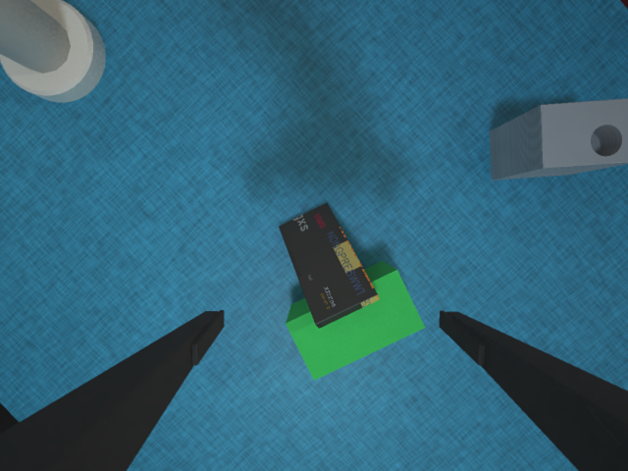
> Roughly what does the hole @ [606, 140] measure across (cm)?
around 2.4 cm
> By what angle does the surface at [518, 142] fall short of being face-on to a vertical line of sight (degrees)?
around 90°
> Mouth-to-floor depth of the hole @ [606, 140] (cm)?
around 1.8 cm
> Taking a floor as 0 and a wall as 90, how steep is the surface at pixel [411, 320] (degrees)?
around 0°
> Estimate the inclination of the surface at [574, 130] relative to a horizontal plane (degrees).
around 0°
